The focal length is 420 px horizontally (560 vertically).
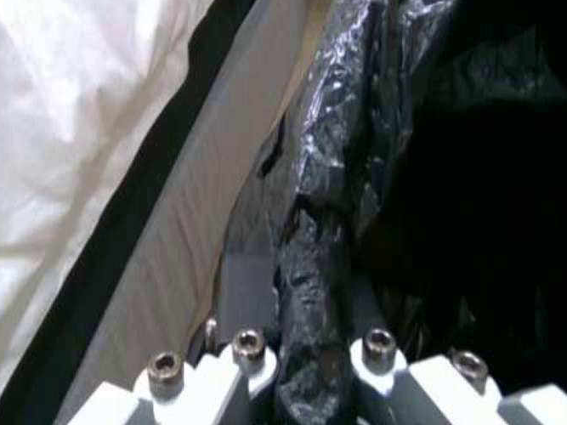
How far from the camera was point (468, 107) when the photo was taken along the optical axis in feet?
0.63

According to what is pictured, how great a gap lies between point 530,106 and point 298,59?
1.06 m

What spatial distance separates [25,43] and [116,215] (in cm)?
21.1

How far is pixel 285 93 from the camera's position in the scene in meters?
1.10

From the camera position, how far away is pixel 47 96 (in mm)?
313

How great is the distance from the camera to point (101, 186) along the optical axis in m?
0.40

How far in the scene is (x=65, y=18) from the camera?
341 mm

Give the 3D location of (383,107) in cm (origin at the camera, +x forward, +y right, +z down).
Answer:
(13.2, 3.0, -2.4)

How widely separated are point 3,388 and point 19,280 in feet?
0.31

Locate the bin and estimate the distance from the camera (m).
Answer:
[521, 196], 0.217 m

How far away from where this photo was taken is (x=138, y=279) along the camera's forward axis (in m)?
0.53

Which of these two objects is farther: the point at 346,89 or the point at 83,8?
the point at 83,8

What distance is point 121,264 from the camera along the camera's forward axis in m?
0.50

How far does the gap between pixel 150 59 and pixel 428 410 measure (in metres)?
0.43

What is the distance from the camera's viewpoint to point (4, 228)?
28.4cm

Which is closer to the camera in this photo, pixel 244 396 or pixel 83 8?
pixel 244 396

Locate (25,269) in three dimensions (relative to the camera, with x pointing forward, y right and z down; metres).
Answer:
(0.299, -0.196, 0.032)

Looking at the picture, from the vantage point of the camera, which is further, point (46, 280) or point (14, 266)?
point (46, 280)
